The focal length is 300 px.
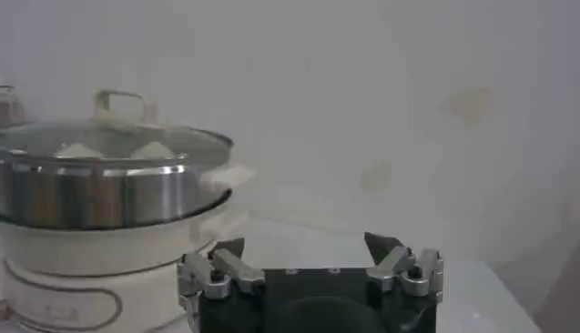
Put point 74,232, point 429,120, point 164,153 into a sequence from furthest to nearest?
1. point 429,120
2. point 164,153
3. point 74,232

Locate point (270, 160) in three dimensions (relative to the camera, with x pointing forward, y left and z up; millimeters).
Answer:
(719, 46, 14)

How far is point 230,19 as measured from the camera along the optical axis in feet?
2.215

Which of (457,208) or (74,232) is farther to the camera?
(457,208)

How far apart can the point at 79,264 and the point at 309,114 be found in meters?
0.503

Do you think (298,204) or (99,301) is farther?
(298,204)

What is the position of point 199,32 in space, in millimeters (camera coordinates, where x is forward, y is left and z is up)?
(698, 211, 314)

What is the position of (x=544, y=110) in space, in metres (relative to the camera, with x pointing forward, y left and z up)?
(0.565, -0.491, 0.108)

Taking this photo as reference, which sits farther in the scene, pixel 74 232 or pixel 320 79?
pixel 320 79

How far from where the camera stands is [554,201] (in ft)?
1.945

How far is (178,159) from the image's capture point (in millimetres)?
332

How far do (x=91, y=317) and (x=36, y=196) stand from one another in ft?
0.473

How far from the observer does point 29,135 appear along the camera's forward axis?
0.412 m

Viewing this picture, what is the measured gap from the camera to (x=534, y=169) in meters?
0.590

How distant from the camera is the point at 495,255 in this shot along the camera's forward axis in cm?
64.1

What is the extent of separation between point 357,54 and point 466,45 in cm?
20.8

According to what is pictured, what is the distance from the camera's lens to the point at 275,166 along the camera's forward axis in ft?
2.360

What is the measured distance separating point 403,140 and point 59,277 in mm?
615

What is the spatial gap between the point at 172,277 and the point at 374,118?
0.495 m

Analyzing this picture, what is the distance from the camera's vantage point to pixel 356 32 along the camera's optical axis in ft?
2.017

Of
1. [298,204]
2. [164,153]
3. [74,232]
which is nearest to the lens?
[74,232]

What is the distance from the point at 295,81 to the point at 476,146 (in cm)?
40.7

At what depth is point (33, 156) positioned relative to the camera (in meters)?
0.284
